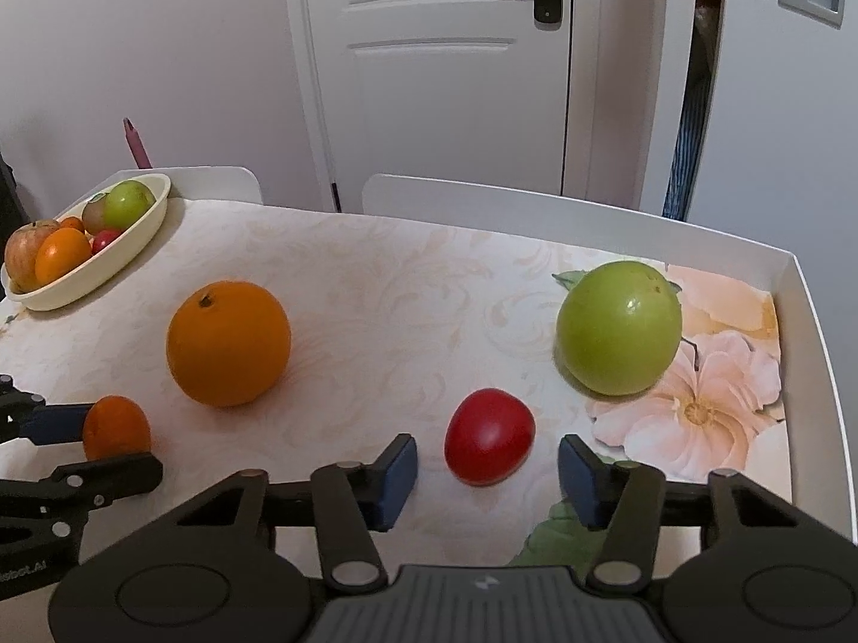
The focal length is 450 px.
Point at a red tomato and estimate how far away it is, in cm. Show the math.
Location: (489, 436)
Edges: (466, 484), (511, 394)
Apparent size = sqrt((511 - 466)^2 + (484 - 394)^2) = 101 px
True size: about 3.6 cm
Distance = focal length * true size / apparent size = 450 * 3.6 / 101 = 16.0 cm
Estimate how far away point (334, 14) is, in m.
0.954
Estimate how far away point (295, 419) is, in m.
0.179
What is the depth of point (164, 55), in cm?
66.8
